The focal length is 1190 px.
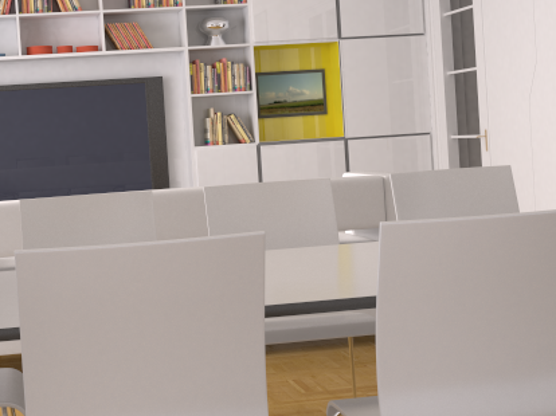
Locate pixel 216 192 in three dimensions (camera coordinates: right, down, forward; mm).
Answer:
(-223, -56, 4314)

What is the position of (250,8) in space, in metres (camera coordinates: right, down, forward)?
(-0.23, -1.63, 9.69)

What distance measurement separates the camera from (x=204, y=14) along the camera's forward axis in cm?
990

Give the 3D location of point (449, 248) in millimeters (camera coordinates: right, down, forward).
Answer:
(331, 79, 2340)

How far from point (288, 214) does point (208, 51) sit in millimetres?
5752

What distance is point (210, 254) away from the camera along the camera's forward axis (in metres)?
2.23

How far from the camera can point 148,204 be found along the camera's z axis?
425 cm

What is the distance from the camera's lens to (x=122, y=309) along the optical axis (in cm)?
223

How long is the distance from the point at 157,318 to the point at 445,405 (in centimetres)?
62

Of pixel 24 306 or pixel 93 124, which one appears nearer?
pixel 24 306

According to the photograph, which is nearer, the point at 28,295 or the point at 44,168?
the point at 28,295

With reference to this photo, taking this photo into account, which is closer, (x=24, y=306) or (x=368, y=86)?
(x=24, y=306)

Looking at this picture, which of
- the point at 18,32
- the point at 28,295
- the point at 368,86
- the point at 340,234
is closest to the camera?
the point at 28,295

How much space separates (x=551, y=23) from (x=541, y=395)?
18.5ft

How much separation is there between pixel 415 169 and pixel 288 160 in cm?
110

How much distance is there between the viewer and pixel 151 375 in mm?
2285

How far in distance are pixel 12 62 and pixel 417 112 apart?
3.37 m

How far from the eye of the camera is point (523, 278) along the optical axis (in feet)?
7.88

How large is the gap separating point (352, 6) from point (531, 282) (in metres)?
7.66

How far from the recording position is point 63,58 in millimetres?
9564

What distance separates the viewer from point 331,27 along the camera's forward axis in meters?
9.82

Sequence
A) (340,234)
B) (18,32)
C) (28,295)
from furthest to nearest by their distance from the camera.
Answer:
(18,32) > (340,234) > (28,295)

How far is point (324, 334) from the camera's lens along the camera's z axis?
3.89 metres
